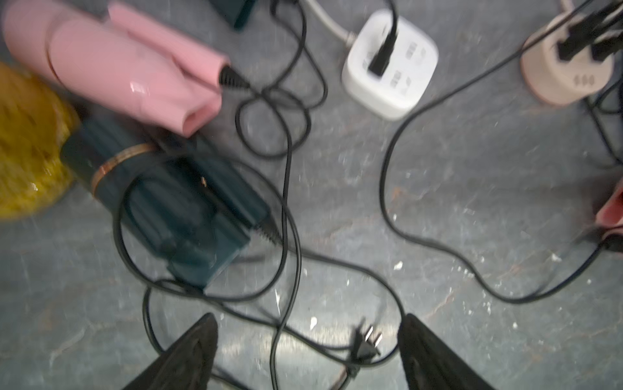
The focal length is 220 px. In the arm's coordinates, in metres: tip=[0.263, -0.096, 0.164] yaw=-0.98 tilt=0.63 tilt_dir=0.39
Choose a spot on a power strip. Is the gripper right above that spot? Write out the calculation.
Power strip: at (390, 95)
Going straight down, the gripper lands at: (289, 267)
Offset right in the image ≈ 0.113 m
Offset up in the image ≈ 0.182 m
Image right, in the arm's axes = (cos(yaw), sin(yaw)) = (cos(-0.98), sin(-0.98)) = (0.557, -0.830)
Image up, in the arm's axes = (-sin(yaw), cos(yaw)) = (0.830, 0.557)
Move = offset right × image right + offset up × image up = 0.113 × (0.557, -0.830) + 0.182 × (0.830, 0.557) = (0.214, 0.008) m
Goal = tip + move = (0.263, -0.096) + (0.214, 0.008) = (0.477, -0.088) m
Distance to move = √(0.214² + 0.008²) = 0.214 m
Lined up (within 0.02 m)? 0.214 ≥ 0.02, so no
